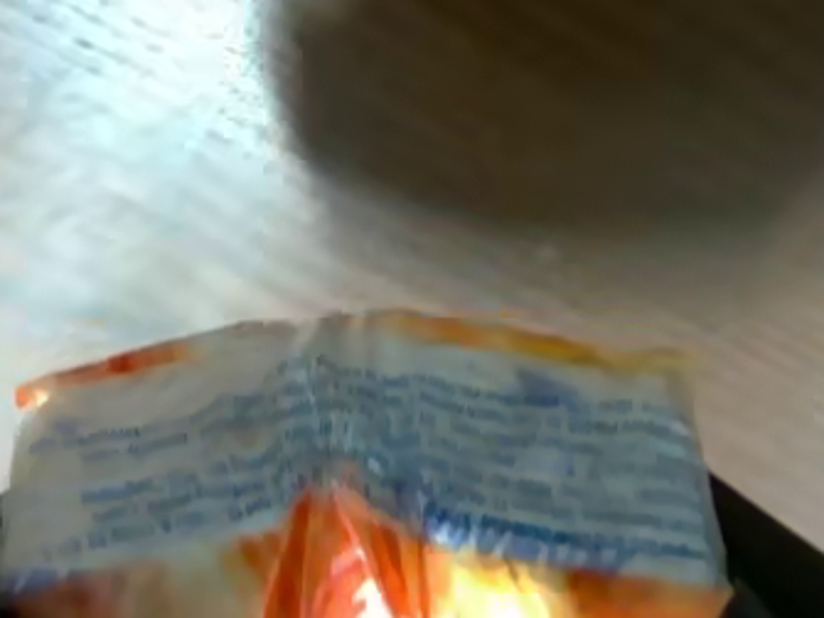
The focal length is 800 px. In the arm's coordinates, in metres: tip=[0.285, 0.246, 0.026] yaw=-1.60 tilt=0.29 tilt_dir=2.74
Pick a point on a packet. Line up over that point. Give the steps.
Packet: at (387, 478)
Where the gripper would land: (363, 266)
Error right in the image ≈ 0.006 m
Error up in the image ≈ 0.028 m, ignoring height (the point only appears below the landing spot because of the viewpoint)
Image right, in the arm's axes = (cos(yaw), sin(yaw)) = (cos(-1.60), sin(-1.60)) = (-0.029, -1.000)
Image up, in the arm's axes = (-sin(yaw), cos(yaw)) = (1.000, -0.029)
Move = error right × image right + error up × image up = 0.006 × (-0.029, -1.000) + 0.028 × (1.000, -0.029) = (0.028, -0.007) m
Target = tip + move = (0.285, 0.246) + (0.028, -0.007) = (0.313, 0.239) m
Length of the move = √(0.028² + (-0.007)²) = 0.029 m
Already lined up (within 0.02 m)? 0.029 ≥ 0.02, so no
